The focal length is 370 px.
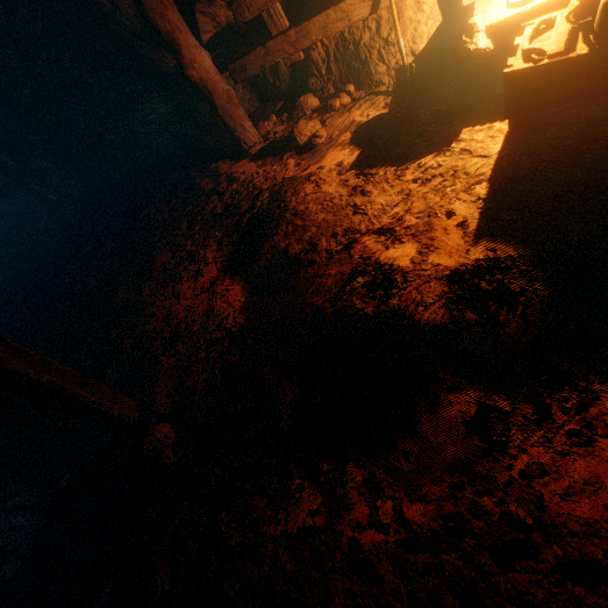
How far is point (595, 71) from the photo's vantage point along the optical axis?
246 centimetres

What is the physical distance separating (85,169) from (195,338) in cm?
543

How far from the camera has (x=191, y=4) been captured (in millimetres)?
4474

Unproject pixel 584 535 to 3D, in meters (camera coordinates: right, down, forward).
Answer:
(1.20, 0.99, 1.74)

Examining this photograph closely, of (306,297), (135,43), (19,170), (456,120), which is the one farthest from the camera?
(19,170)

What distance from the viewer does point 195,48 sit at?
4.26 meters

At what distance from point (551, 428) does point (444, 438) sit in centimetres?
51

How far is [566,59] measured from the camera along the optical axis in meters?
2.46

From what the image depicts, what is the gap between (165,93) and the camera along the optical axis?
5.98 m

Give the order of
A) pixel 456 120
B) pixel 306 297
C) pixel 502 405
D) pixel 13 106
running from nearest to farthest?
pixel 502 405 < pixel 306 297 < pixel 456 120 < pixel 13 106

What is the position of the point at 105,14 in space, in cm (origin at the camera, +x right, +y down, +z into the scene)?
(-265, -387, 460)

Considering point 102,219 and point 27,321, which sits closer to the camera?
point 27,321

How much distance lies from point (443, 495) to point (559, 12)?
3.38m

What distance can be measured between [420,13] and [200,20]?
2882 mm

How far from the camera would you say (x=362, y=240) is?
10.2ft

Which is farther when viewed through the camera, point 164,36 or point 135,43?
point 135,43

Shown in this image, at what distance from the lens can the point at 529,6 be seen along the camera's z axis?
2.84 metres

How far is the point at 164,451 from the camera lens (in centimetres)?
283

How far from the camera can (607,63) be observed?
7.86 ft

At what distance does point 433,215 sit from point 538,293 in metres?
0.93

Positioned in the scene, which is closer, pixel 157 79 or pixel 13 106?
pixel 157 79

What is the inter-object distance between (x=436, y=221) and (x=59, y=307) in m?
5.42

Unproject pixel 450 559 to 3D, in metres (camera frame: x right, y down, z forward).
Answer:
(0.69, 1.21, 1.89)
